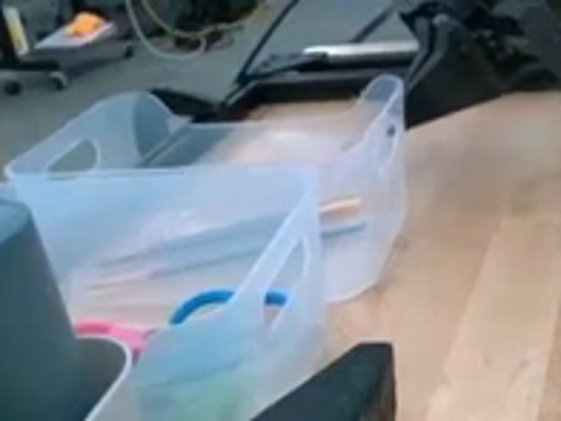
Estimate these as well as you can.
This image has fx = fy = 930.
**the surface at (539, 359) further than 770mm from cam**
no

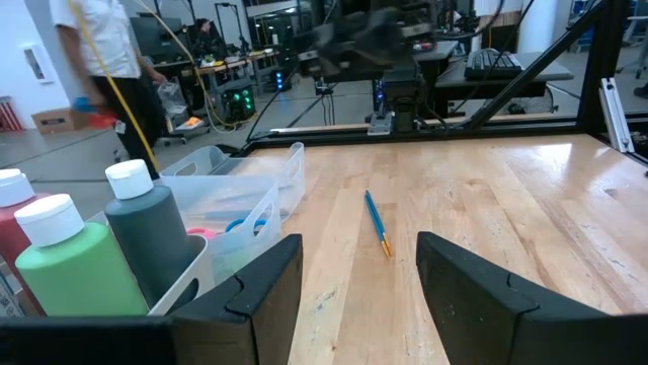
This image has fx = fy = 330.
**the surface at (439, 133) further than 1300mm from cam**
no

